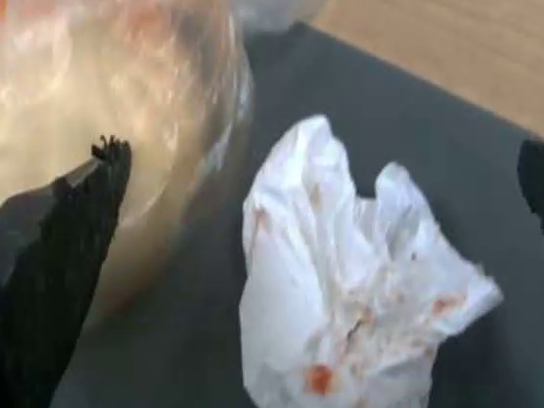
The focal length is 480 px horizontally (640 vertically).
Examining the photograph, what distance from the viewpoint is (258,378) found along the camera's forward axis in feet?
0.33

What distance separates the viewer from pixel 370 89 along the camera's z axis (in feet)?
0.55

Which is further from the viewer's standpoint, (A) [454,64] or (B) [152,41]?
(A) [454,64]

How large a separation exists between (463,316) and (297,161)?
0.04 meters

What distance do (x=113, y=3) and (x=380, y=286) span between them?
0.240ft

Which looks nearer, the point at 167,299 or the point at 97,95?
the point at 97,95

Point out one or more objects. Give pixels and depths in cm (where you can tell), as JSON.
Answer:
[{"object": "crumpled white tissue", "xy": [352, 297], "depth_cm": 9.8}, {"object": "small clear bag", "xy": [44, 101]}]

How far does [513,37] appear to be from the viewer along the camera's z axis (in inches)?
7.22

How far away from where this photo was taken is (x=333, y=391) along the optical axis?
0.321 ft

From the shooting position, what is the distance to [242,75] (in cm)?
13.6

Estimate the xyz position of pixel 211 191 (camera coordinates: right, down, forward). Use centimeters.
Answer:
(-1.7, -0.3, 13.8)

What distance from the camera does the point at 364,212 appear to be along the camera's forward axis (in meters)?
0.10

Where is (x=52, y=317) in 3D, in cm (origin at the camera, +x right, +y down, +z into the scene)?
(-3.9, 1.5, 8.8)

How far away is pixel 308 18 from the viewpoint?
186 millimetres

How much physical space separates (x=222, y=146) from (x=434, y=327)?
66 millimetres

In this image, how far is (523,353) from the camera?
12.1 cm

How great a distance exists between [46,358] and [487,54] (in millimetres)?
167
